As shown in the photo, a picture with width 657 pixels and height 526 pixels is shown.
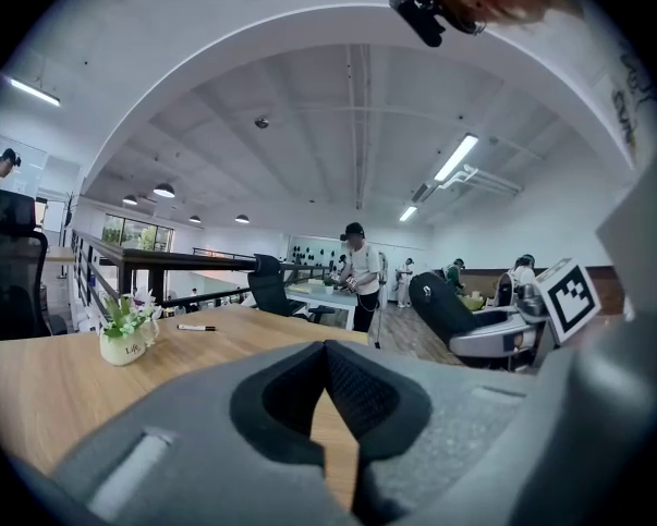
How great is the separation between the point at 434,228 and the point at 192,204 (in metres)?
9.445

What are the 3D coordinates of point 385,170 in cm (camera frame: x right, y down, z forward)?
(132.3, -215.2, 341.4)

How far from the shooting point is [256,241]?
5707mm

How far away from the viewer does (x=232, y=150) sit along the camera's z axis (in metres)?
3.127

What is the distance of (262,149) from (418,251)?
5546mm

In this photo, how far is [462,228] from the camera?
385.8cm

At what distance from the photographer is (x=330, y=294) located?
1.718 meters

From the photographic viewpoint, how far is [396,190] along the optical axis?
414.3cm

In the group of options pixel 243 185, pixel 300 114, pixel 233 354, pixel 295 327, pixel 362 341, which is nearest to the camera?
pixel 233 354

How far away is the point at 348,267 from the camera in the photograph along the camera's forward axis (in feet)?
6.556

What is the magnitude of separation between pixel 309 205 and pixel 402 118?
425.4 centimetres

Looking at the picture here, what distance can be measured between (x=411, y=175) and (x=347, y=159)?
1562mm

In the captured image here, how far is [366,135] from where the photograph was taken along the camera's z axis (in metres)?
2.337

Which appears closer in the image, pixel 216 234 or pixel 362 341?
pixel 362 341

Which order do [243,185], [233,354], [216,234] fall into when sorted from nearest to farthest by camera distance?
[233,354] → [243,185] → [216,234]

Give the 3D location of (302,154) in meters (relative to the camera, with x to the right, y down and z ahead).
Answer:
(-0.590, -2.501, 3.324)

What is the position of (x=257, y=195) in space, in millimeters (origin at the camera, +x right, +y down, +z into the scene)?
(-2556, -2452, 5406)

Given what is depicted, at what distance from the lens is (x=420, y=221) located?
5284mm

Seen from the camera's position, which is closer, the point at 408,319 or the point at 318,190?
the point at 408,319

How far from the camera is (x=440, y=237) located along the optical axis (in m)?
4.789

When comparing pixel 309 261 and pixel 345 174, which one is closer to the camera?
pixel 345 174

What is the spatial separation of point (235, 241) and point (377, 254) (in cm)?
563.6
